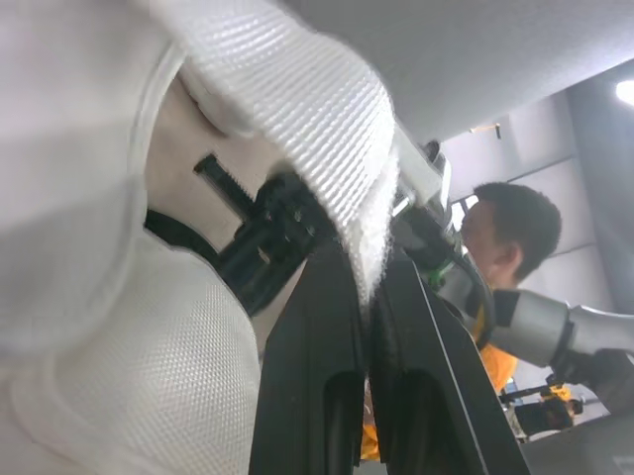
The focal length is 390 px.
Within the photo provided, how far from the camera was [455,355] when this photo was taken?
0.201 feet

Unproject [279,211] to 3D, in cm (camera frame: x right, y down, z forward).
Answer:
(-1.9, -1.2, 19.1)

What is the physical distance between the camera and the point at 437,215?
17.6 centimetres

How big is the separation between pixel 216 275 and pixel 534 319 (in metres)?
0.287

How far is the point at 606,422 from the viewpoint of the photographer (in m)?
0.275

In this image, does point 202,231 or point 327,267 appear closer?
point 327,267

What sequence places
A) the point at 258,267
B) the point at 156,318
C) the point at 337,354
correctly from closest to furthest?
the point at 337,354 → the point at 156,318 → the point at 258,267

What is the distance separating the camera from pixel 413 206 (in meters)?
0.173

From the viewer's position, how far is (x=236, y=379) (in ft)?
0.408

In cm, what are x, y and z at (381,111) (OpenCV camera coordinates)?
(1.3, -2.6, 8.0)

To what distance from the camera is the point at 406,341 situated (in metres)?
0.060

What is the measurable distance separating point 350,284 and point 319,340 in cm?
1.2

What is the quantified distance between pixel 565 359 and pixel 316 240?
25.7cm

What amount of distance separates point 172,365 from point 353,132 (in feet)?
0.261

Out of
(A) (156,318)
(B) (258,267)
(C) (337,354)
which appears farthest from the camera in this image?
(B) (258,267)

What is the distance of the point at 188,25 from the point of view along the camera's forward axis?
0.221 feet

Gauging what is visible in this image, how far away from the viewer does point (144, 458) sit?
0.292 ft

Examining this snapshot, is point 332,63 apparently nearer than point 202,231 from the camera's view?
Yes

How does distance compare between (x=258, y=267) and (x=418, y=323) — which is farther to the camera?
(x=258, y=267)

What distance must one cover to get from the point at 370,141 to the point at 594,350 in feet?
1.086

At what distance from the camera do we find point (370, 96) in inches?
3.12

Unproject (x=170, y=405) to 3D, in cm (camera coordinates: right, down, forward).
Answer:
(-3.8, 4.4, 10.0)
